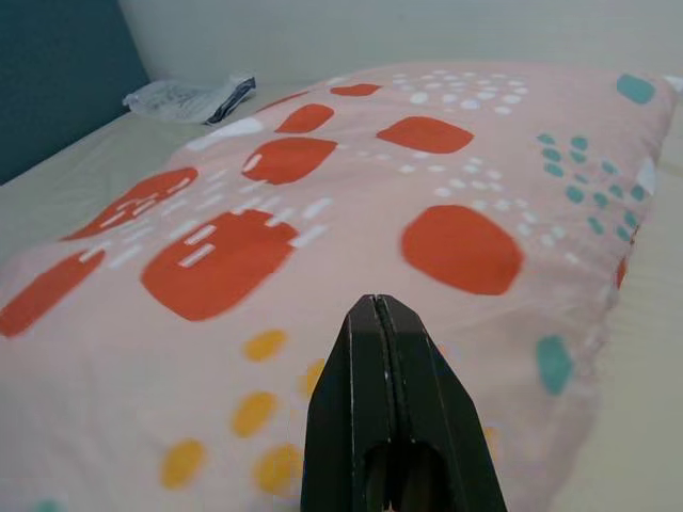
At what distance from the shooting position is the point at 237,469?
149mm

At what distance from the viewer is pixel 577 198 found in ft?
0.91

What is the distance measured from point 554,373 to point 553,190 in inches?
5.09

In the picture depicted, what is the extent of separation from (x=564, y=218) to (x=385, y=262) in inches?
5.13

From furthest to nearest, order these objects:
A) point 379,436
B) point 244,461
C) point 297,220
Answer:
point 297,220 → point 244,461 → point 379,436

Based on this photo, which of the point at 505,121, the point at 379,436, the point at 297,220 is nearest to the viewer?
the point at 379,436

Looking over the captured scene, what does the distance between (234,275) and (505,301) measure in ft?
0.42

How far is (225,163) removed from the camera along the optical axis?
31.7 centimetres

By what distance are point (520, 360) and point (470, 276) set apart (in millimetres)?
43

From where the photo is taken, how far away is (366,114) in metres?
0.35

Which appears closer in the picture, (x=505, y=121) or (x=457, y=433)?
(x=457, y=433)

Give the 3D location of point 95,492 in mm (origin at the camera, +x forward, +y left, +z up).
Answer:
(156, 88, -87)

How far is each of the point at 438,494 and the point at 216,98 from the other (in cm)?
103.5

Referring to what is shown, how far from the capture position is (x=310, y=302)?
186mm

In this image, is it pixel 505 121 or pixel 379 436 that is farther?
pixel 505 121

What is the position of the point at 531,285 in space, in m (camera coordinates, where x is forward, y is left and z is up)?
(0.219, -0.096, -0.017)

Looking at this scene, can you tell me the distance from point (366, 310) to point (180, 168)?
0.936ft

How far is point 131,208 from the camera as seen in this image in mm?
299

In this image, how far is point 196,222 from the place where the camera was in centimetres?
24.4

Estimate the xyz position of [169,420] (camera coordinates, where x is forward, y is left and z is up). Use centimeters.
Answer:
(16.2, 6.4, -6.3)

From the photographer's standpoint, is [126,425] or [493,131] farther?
[493,131]

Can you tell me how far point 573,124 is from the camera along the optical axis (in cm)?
32.1

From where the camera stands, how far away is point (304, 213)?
0.24 metres
